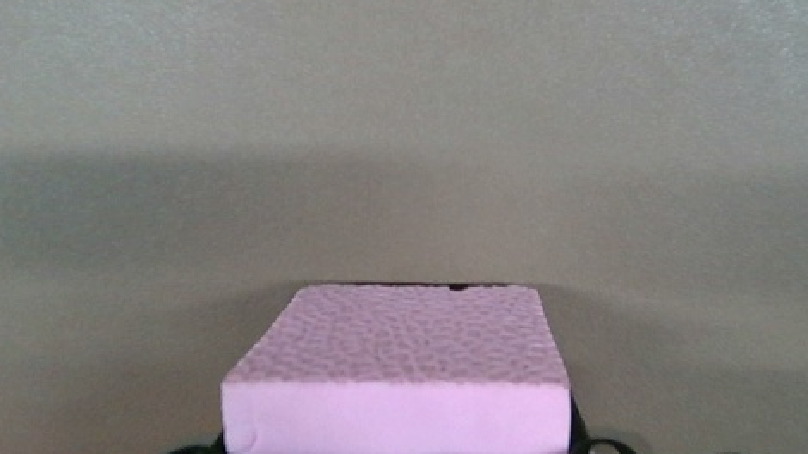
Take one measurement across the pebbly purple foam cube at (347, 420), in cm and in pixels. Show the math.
Real span ~ 6.0 cm
Endpoints: (224, 420), (569, 420)
Apparent span = 569 - 224 = 345 px
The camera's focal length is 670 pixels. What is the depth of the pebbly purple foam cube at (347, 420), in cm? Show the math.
Distance = focal length * real span / apparent span = 670 * 6.0 / 345 = 11.7 cm
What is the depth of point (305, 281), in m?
0.181
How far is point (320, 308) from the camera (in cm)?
15.3
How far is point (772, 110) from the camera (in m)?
0.174
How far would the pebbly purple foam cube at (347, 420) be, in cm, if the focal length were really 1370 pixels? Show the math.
Distance = focal length * real span / apparent span = 1370 * 6.0 / 345 = 23.8 cm
